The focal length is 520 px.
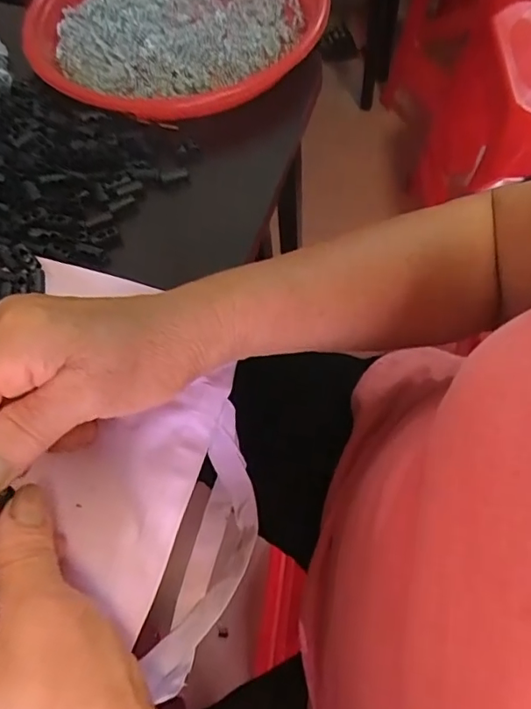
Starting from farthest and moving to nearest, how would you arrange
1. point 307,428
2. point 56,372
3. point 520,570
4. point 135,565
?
point 307,428 > point 135,565 > point 56,372 > point 520,570

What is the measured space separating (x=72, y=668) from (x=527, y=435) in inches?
7.03

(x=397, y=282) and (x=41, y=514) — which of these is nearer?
(x=41, y=514)

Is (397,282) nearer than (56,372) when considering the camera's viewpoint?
No

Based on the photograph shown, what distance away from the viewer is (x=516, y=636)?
171mm

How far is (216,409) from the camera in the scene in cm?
29.2

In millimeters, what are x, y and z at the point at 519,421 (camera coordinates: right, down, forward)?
(98, 26, 201)

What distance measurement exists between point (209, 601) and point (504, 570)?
21.8cm

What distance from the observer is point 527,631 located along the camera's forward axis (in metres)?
0.17

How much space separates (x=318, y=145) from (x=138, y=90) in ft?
3.93

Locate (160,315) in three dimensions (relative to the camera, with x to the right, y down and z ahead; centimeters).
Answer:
(-4.6, -1.8, 23.1)

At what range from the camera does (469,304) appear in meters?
0.31

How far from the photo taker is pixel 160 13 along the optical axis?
0.42m

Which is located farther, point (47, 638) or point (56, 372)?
point (56, 372)

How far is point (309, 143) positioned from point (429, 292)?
51.38 inches

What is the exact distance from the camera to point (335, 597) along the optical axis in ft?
1.10

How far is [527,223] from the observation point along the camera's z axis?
11.74 inches

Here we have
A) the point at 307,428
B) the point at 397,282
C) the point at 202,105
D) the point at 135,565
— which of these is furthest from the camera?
the point at 307,428

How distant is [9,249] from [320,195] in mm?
1449

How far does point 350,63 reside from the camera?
59.73 inches

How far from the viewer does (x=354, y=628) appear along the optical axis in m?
0.29

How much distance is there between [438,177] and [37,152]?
4.774 ft

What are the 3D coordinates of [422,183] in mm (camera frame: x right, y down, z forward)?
(489, -532, 1598)
